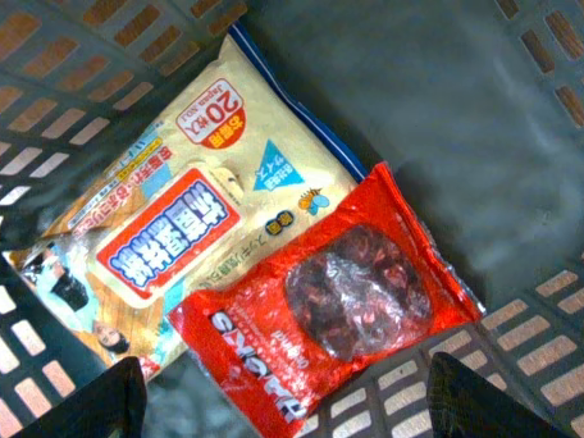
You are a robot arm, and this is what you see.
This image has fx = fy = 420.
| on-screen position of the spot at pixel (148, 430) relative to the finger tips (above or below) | Below. |
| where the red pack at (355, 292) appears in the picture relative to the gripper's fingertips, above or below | Above. |
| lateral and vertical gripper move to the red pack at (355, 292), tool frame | Right by 4.0 cm, down by 7.0 cm. |
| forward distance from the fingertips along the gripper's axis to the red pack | 13.6 cm. |
